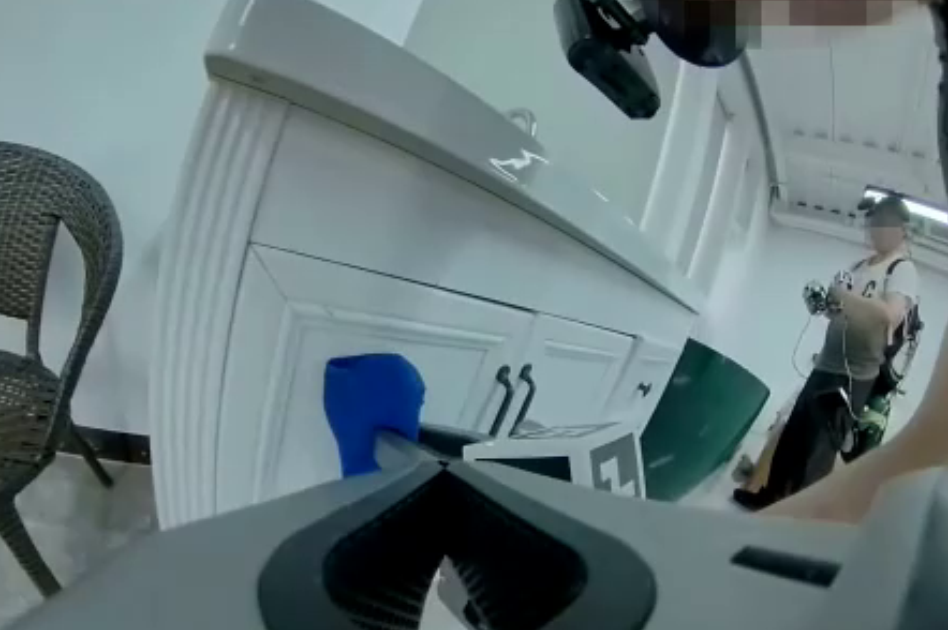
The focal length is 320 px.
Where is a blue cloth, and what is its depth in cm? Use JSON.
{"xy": [372, 395], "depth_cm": 25.5}
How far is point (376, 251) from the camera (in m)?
0.235
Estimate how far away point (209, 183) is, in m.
0.160
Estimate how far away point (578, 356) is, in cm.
44.5
